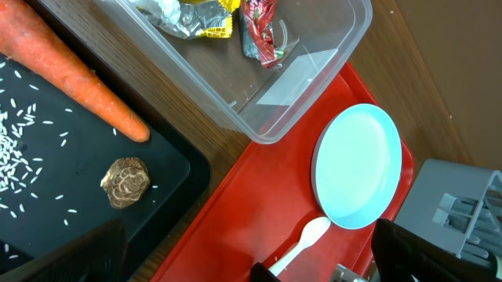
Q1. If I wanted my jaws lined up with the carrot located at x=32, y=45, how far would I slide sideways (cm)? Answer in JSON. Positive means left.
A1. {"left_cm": 15.4}

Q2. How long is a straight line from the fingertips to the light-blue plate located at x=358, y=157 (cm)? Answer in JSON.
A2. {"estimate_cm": 34.2}

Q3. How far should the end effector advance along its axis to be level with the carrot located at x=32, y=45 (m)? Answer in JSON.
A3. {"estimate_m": 0.118}

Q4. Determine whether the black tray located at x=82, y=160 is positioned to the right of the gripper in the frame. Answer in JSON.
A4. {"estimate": false}

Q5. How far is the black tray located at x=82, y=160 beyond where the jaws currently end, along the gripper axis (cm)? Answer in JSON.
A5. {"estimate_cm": 12.5}

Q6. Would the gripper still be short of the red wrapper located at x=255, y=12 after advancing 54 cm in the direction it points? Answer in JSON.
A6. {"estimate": false}

